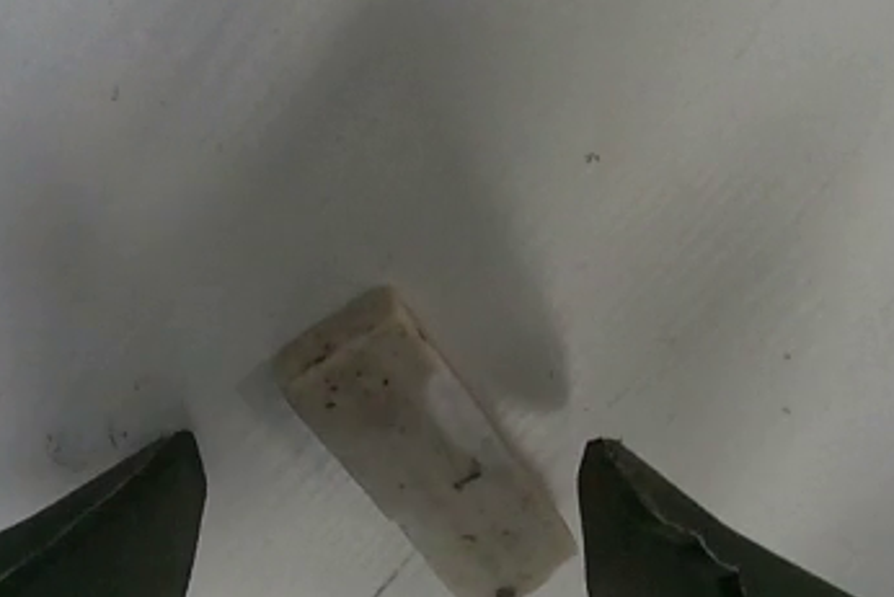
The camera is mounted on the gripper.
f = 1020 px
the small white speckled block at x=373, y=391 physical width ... 0.020 metres
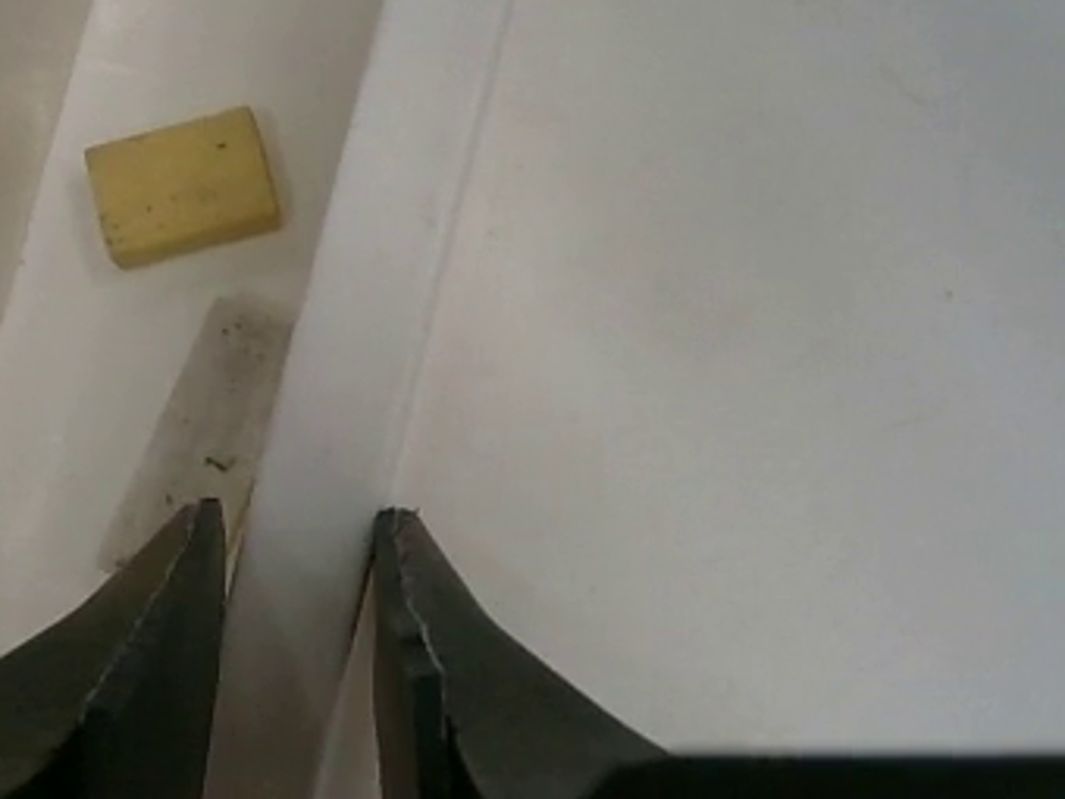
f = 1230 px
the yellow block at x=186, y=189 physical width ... 0.023 metres
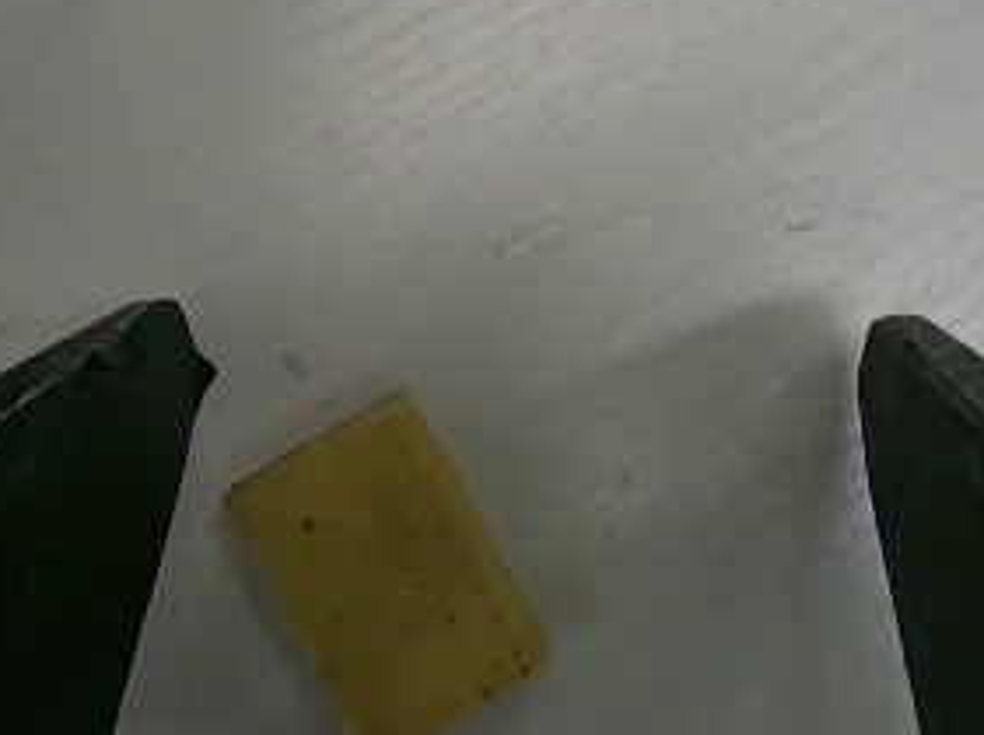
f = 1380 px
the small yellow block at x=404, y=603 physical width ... 0.022 metres
